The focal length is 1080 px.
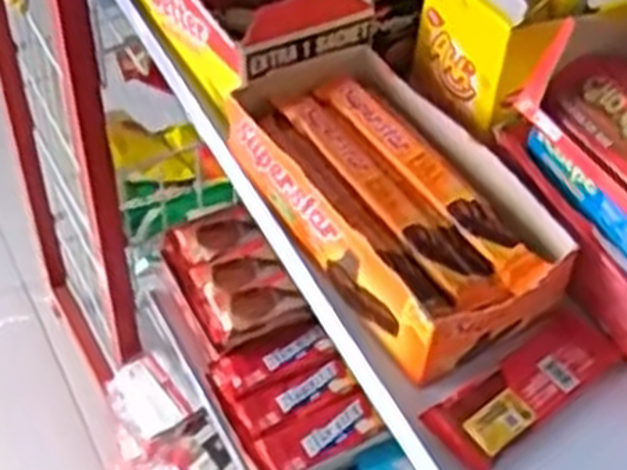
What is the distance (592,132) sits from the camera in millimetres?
581

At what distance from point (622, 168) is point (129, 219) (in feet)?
2.306

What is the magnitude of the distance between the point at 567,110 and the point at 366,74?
16.7 centimetres

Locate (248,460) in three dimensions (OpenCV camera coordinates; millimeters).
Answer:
(-58, 202, 977)

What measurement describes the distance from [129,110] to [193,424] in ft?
1.199

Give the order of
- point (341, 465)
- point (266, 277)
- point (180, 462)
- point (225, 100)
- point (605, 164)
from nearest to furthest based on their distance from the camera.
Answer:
point (605, 164)
point (225, 100)
point (341, 465)
point (266, 277)
point (180, 462)

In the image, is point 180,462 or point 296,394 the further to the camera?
point 180,462

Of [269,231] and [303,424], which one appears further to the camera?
[269,231]

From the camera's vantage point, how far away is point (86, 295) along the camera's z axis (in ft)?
5.363

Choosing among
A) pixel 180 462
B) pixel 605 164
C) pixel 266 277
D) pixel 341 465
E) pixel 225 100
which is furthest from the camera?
pixel 180 462

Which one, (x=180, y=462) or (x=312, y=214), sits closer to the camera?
(x=312, y=214)

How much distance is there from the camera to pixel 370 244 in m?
0.620

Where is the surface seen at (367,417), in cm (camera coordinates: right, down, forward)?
(4.9, 16.4, 96.9)

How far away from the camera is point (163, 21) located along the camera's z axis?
0.768 meters

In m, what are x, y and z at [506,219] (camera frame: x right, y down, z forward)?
(0.115, -0.009, 0.636)

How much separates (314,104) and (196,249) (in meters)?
0.419

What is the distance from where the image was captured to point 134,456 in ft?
4.201

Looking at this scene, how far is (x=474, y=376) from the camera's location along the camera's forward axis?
60.4cm

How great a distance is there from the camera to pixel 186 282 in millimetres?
1062

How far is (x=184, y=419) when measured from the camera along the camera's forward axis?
1211 millimetres

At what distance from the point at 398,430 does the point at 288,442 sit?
0.326 feet

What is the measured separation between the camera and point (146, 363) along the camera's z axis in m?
1.256

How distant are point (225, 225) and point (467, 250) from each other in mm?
504
